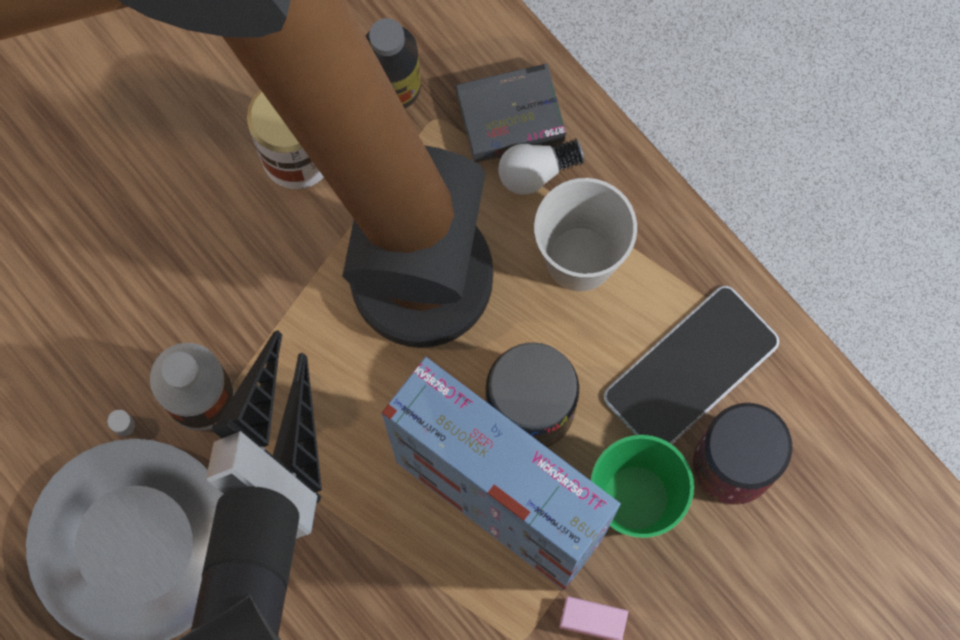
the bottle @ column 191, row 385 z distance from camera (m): 1.71
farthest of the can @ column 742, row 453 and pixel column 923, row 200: pixel column 923, row 200
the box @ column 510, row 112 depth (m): 1.85
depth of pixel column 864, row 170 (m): 2.55
